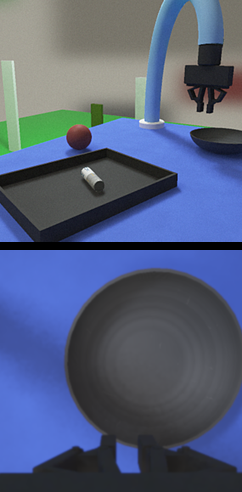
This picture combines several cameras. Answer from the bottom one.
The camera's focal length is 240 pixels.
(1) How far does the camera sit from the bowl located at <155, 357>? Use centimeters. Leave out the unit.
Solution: 25.4
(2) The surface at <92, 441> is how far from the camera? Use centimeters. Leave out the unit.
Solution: 25.9
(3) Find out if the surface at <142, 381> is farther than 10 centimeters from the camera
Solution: Yes.
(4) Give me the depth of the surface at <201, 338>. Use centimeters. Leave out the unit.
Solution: 24.6
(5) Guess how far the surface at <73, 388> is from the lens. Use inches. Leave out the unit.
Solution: 8.6
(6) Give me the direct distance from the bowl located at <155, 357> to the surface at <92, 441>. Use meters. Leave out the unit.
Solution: 0.116
